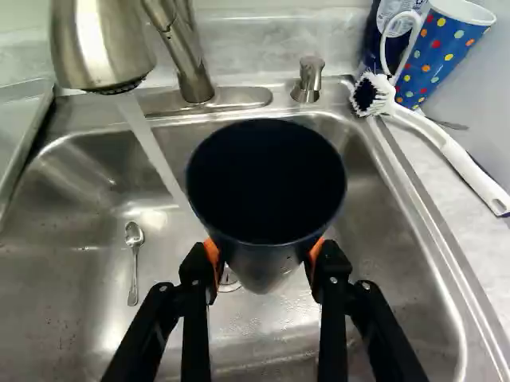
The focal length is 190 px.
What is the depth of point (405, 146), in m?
0.309
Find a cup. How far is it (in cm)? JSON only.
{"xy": [454, 24], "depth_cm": 22.1}
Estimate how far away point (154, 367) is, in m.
0.096
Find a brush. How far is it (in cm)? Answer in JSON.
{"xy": [372, 95], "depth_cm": 30.3}
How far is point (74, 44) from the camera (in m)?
0.087
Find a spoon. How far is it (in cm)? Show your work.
Location: (133, 231)
Opposite edges: (134, 221), (134, 305)
Apparent size = 305 - 221 = 84 px
True size ≈ 17.2 cm
Depth = focal length × true size / apparent size = 190 × 17.2 / 84 = 38.9 cm
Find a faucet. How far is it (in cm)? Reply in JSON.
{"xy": [101, 55], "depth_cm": 8.9}
